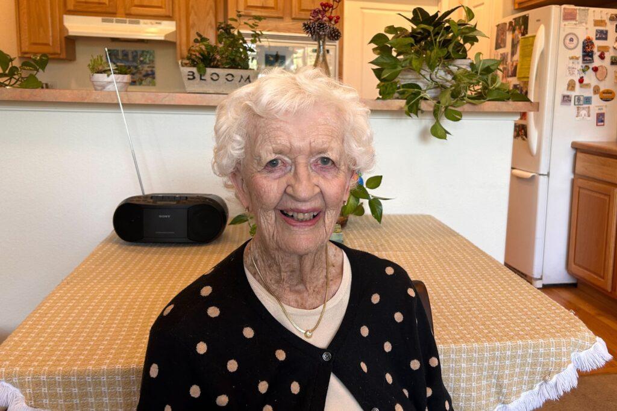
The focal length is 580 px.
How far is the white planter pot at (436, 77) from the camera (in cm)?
190.9
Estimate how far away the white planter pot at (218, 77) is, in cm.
188.9
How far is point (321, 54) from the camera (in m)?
1.878
